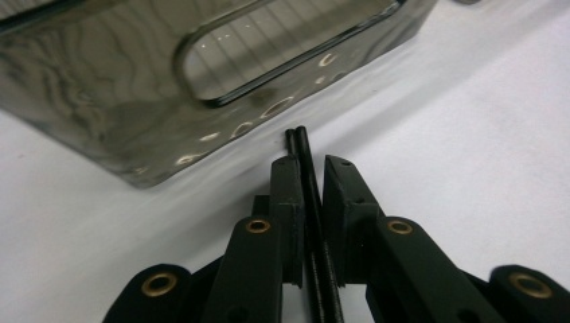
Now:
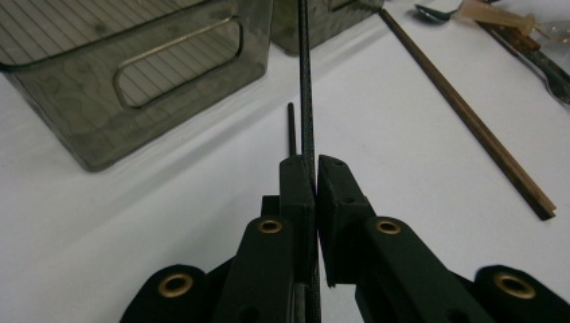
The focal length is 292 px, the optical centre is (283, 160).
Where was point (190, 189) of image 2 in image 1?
hidden
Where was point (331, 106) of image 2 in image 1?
[524, 109]
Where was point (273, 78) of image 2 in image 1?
[427, 43]
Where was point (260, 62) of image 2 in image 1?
[420, 16]
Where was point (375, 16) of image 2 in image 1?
out of view
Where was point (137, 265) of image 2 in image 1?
out of view
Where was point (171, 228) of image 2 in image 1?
hidden
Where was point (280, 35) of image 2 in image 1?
out of view
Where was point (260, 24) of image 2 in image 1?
out of view
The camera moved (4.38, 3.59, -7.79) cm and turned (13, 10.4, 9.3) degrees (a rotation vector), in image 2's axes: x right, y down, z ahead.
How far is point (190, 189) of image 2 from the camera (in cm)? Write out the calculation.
Match in image 1: hidden, so can't triangulate
Estimated depth ≈ 17.6 cm
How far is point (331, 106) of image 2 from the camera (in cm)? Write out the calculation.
Match in image 1: (524, 109)
Lens distortion: small
Without the rotation = (524, 109) rotated by (-13, -10.4, -9.3) degrees = (437, 149)
Parallax in x = 437 - 331 = 106 px
Pixels from centre = 437 - 283 = 154 px
Depth = (focal length · move right - pixels from centre · move ahead) / parallax = (292 · 4.38 - 154 · (-7.79)) / 106 = (1278.96 - (-1199.66)) / 106 = 2478.62 / 106 = 23.4 cm
